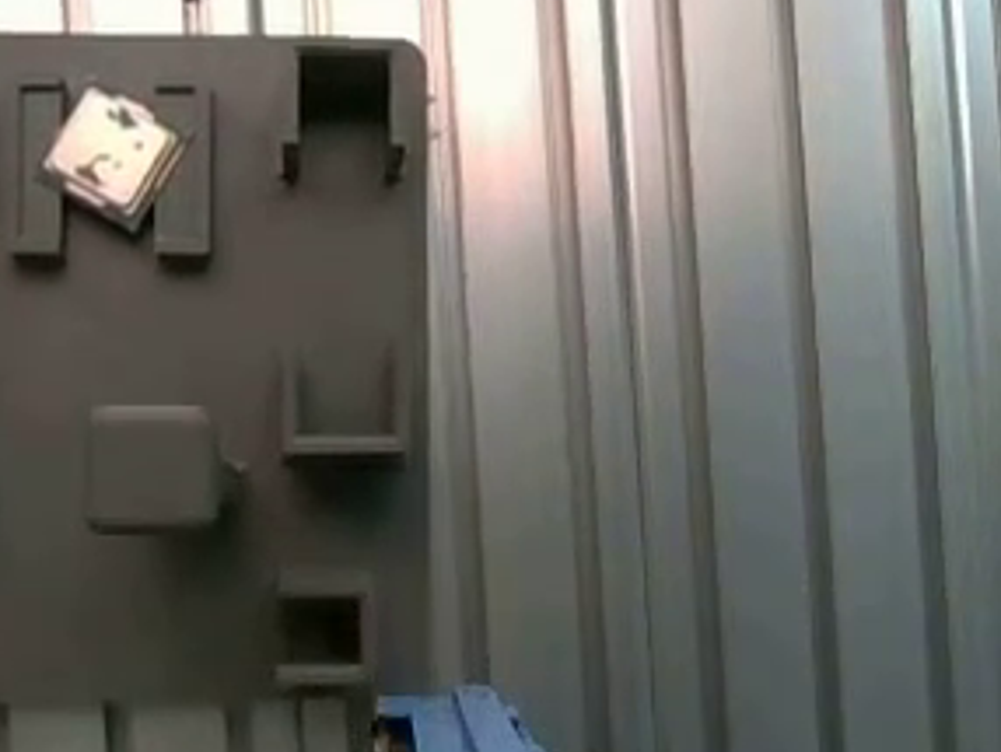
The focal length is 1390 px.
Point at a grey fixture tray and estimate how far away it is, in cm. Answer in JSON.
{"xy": [113, 445], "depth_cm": 31.4}
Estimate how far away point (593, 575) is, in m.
0.469
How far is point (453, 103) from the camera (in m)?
0.470
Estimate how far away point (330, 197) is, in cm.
45.6
